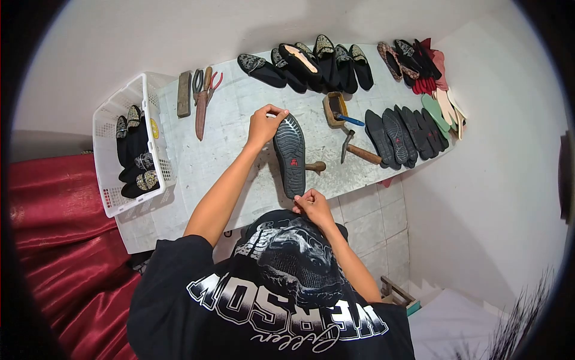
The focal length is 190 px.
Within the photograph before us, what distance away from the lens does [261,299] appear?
0.651ft

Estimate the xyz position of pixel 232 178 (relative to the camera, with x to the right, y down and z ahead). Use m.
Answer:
(-0.131, 0.001, 0.392)

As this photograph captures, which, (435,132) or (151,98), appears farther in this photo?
(435,132)

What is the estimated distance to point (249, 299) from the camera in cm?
19.5

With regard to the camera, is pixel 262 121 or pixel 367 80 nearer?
pixel 262 121

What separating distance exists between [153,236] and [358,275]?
813 mm

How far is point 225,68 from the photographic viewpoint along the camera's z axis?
64.3 centimetres

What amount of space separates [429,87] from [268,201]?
106.9cm

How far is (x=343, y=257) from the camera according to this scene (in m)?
0.421

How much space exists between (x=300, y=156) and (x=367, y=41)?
0.784 metres

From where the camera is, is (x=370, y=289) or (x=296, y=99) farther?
(x=296, y=99)

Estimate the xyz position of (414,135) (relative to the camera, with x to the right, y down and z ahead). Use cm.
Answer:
(60.1, -20.7, 74.0)

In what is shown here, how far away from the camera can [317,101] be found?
2.323 feet

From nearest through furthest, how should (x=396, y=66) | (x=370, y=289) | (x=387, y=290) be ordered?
(x=370, y=289) < (x=396, y=66) < (x=387, y=290)

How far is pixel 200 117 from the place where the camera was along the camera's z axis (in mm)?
624

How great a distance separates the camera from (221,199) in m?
0.371

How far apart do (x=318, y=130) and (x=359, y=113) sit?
0.694 feet

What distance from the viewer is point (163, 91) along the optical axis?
606 mm

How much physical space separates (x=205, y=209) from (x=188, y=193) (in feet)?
1.201

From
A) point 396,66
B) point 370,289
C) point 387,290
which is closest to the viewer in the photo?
point 370,289

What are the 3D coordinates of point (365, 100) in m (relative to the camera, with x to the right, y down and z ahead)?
(0.329, -0.350, 0.735)

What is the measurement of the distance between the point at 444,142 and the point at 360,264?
2.975 ft

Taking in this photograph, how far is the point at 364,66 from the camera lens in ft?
2.365
